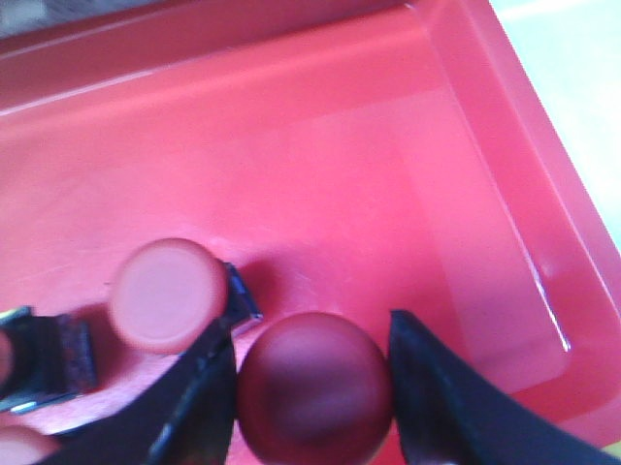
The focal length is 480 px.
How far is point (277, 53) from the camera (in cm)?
26.8
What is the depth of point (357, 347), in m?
0.109
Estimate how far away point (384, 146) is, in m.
0.252
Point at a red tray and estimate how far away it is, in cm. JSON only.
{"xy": [388, 145], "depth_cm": 25.2}
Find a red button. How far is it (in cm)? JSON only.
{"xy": [315, 388], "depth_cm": 10.4}
